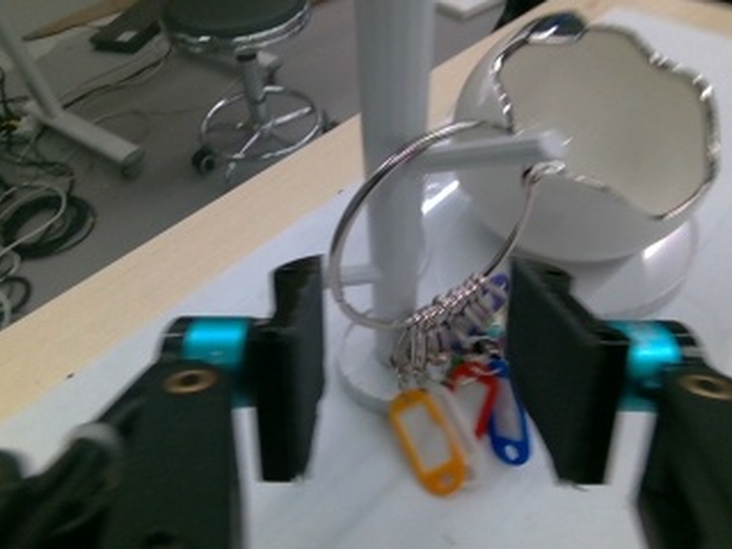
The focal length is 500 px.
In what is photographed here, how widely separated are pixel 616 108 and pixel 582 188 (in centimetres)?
10.5

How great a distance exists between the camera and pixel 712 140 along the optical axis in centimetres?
25.6

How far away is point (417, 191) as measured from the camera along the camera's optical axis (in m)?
0.167

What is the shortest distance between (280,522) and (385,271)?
0.394 feet

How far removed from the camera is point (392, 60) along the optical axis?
0.131 m

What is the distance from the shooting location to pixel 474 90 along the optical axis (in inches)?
9.61

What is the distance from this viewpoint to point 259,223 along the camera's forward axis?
358 millimetres

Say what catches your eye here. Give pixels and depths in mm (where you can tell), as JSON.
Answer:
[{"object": "key ring", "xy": [433, 225]}, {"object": "stand", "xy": [394, 147], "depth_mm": 149}]

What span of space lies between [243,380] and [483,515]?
0.578 ft

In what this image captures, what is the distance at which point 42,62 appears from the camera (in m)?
1.838

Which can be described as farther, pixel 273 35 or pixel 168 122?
pixel 168 122

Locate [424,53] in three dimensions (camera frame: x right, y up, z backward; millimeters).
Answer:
(16, 59, -133)

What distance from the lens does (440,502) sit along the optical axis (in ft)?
0.714

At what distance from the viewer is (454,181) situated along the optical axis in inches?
13.09

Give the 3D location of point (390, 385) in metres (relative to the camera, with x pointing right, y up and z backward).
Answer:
(0.012, -0.054, -0.241)

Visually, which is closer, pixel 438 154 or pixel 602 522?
pixel 438 154

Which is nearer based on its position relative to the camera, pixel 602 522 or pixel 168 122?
pixel 602 522

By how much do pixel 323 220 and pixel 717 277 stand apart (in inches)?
9.53
